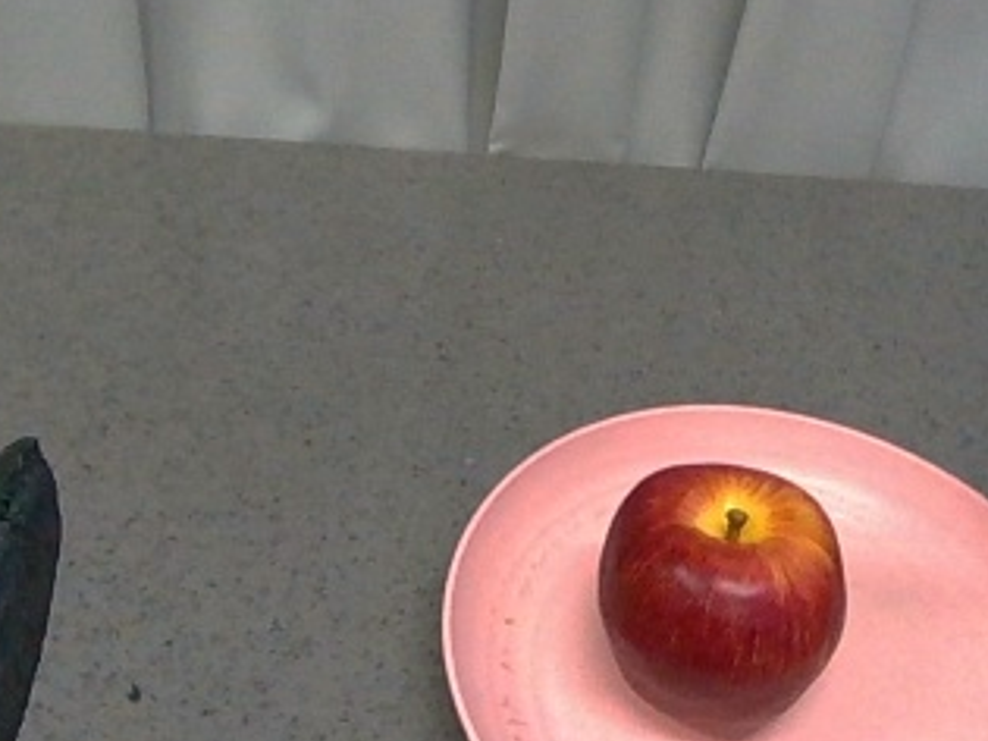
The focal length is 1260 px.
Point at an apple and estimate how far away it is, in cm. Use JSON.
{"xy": [722, 569], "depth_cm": 37.5}
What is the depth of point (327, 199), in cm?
68.0
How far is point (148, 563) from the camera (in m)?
0.458
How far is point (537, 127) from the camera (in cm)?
72.2
